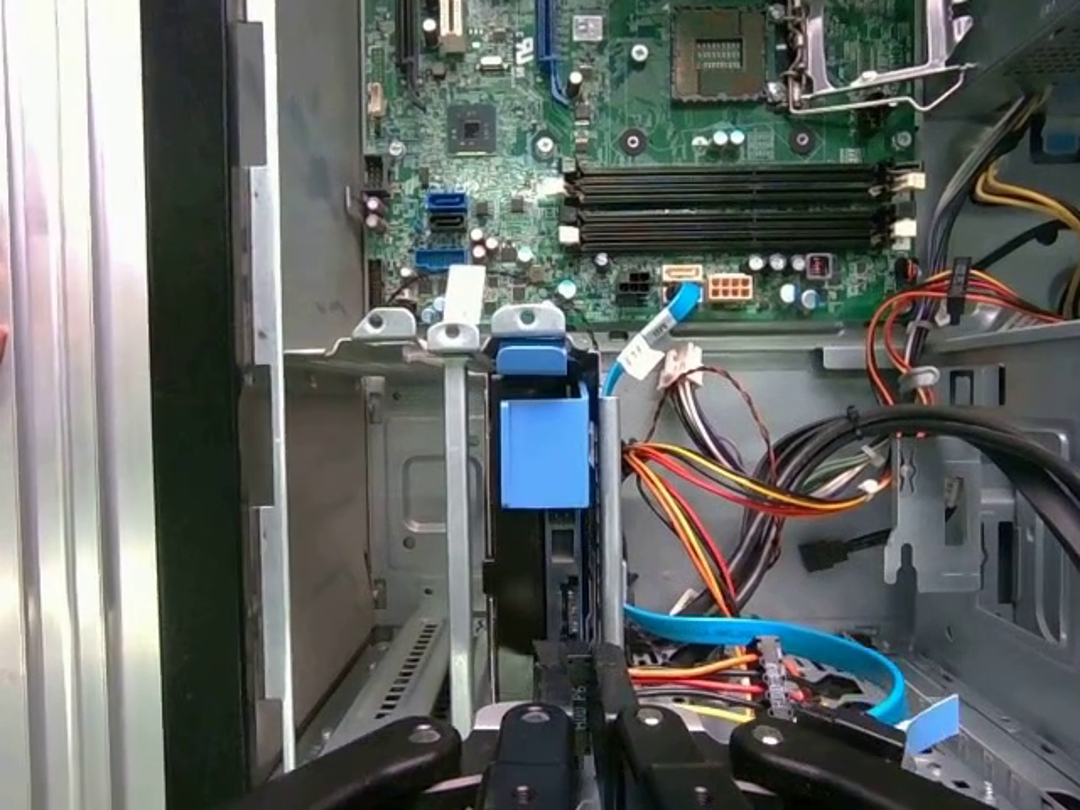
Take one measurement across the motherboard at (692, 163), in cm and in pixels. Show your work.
Actual span: about 23.5 cm
Edges: (365, 163), (912, 163)
Span in the image = 912 - 365 = 547 px
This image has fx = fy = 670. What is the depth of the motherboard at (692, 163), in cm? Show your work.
Depth = focal length * actual span / span in the image = 670 * 23.5 / 547 = 28.8 cm
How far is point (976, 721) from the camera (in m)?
0.237
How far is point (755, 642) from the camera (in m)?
0.173
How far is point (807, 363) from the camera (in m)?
0.306
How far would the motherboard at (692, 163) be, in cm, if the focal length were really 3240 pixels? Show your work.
Depth = focal length * actual span / span in the image = 3240 * 23.5 / 547 = 139.2 cm
